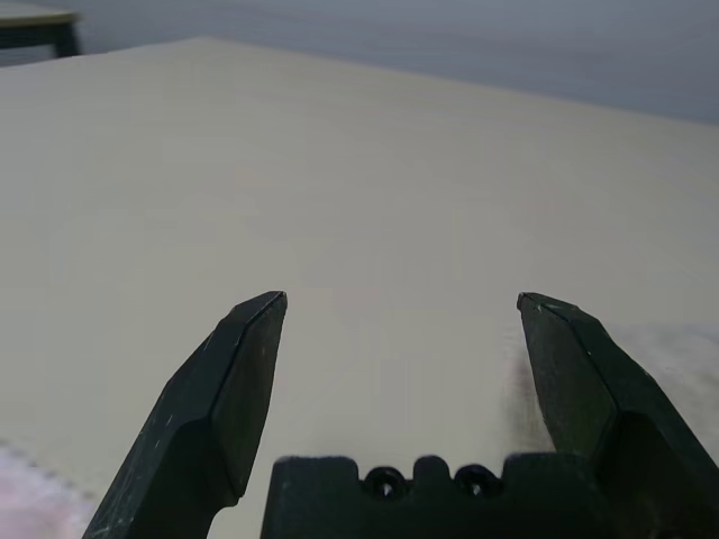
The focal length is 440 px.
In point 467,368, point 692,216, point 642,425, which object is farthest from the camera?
point 692,216

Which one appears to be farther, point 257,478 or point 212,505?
point 257,478

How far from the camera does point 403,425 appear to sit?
0.218m

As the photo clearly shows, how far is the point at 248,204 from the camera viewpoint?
397 mm

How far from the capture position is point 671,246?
43.6 cm

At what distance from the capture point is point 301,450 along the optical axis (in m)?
0.200

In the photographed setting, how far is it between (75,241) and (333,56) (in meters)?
0.858

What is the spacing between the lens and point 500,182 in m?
0.529

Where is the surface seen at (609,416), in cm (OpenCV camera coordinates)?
(4.6, 2.6, 7.9)

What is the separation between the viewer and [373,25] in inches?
36.59

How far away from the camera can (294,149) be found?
1.761ft

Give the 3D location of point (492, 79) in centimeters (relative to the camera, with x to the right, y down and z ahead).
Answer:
(28.0, -38.5, 88.2)

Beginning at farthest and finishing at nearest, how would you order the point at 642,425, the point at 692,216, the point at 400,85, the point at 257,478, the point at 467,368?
1. the point at 400,85
2. the point at 692,216
3. the point at 467,368
4. the point at 257,478
5. the point at 642,425

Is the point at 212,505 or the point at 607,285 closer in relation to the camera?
the point at 212,505

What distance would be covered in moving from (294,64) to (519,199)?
724 millimetres

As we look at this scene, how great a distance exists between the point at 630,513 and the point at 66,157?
0.518 m

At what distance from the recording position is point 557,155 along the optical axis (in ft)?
2.097

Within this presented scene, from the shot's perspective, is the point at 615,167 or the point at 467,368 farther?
the point at 615,167

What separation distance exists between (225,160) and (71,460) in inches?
14.37

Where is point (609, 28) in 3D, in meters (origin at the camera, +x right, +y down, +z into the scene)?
(0.449, -0.425, 0.766)

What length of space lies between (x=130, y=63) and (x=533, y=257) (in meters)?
0.859

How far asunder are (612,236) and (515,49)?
1.845 feet

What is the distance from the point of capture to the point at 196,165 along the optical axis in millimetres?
459
